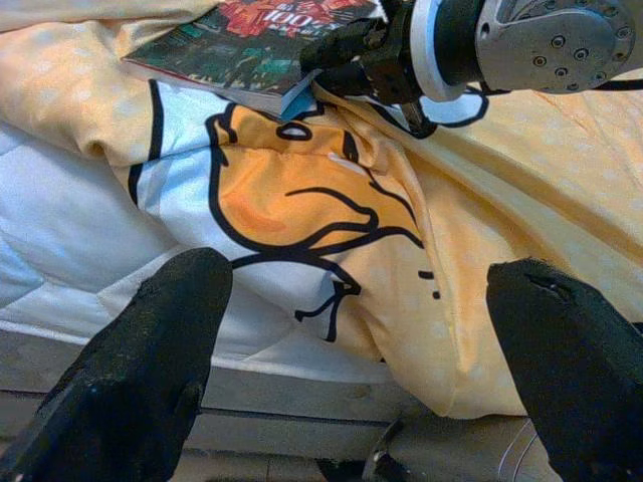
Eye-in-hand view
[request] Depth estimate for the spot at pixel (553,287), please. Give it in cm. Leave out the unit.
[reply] 8.1
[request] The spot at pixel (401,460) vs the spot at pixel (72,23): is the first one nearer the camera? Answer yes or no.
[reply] No.
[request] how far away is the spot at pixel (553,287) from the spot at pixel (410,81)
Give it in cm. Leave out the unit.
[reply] 18.5
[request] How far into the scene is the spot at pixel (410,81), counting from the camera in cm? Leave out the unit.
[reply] 23.5
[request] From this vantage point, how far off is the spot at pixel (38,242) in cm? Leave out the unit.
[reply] 27.5
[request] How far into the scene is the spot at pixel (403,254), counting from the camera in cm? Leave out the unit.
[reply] 25.4
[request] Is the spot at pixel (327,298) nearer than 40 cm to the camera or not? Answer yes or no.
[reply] Yes.
